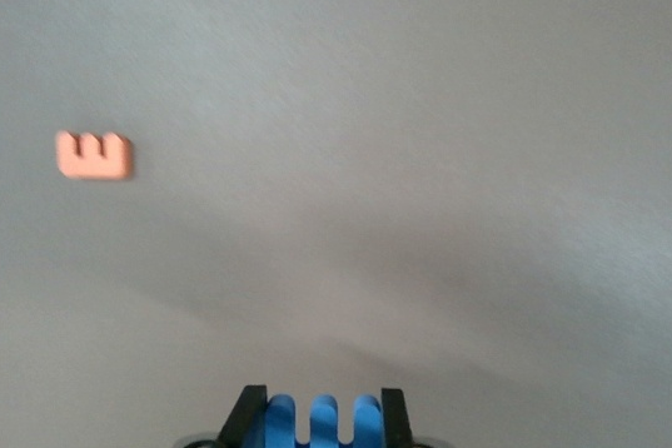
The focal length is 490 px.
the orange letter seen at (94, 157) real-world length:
3.6cm
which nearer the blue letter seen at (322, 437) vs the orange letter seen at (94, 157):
the blue letter
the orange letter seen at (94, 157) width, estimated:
2.1cm
